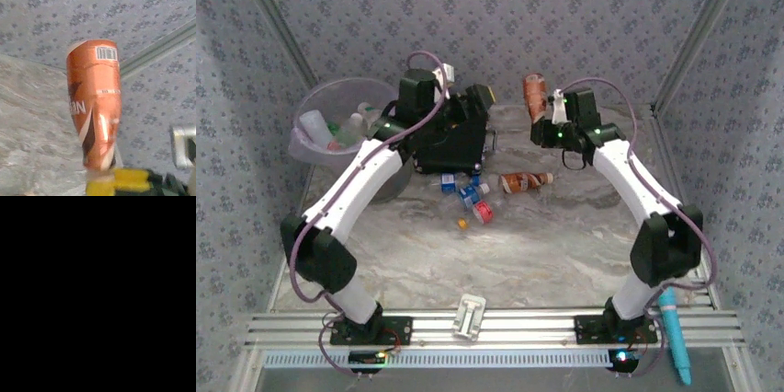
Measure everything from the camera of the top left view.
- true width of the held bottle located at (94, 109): 5.4 centimeters
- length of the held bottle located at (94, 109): 13.4 centimeters
